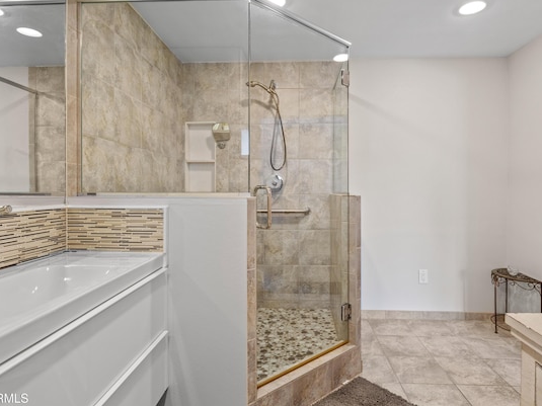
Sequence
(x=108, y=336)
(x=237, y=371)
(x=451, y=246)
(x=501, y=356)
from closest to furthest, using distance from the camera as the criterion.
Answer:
(x=108, y=336), (x=237, y=371), (x=501, y=356), (x=451, y=246)

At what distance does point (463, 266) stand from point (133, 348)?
289 centimetres

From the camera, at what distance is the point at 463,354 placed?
7.68 ft

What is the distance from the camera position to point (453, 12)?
7.15ft

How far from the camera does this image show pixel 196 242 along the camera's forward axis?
157 cm

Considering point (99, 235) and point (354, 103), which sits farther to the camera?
point (354, 103)

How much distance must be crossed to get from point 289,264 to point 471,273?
1.91m

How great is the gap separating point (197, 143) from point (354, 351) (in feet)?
5.48

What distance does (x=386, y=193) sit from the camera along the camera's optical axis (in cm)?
297

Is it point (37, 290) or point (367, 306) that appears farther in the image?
point (367, 306)

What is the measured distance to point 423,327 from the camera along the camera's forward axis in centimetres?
282

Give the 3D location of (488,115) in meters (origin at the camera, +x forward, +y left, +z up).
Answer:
(2.88, -2.02, 0.81)

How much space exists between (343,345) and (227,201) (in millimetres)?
1298

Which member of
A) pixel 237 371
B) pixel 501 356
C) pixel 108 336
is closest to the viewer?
pixel 108 336

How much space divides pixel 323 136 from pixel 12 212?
1867 mm

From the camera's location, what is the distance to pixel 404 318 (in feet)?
9.80

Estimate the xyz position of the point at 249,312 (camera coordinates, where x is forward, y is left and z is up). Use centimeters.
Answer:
(158, 10, -54)

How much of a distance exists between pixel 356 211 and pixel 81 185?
5.30ft

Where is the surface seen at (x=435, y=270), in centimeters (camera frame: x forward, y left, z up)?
(296, -156, -64)

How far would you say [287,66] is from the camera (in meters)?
2.24

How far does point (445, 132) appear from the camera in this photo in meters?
2.92

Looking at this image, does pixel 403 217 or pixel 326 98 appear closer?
pixel 326 98

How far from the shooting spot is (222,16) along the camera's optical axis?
183 centimetres
